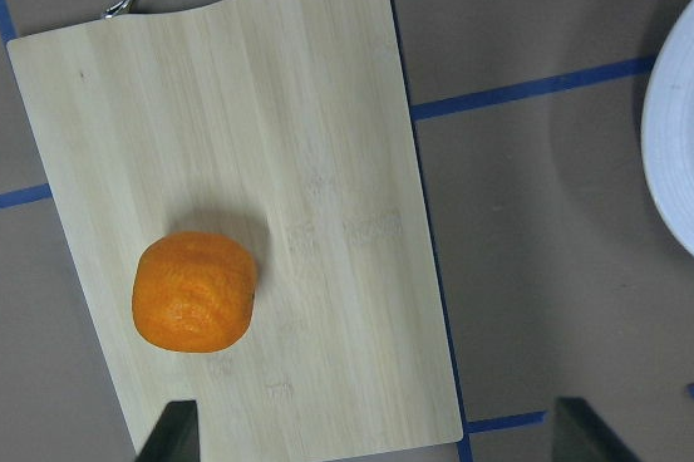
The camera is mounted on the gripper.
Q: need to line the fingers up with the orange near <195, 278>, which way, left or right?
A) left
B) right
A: A
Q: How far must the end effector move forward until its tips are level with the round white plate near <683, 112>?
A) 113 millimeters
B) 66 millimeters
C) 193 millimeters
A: C
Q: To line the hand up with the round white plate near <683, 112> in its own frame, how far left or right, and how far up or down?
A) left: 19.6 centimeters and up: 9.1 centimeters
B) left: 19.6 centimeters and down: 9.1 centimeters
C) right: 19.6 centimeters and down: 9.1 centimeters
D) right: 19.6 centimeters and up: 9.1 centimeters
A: D
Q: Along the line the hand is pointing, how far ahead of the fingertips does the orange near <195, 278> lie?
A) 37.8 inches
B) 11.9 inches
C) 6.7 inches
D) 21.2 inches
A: C
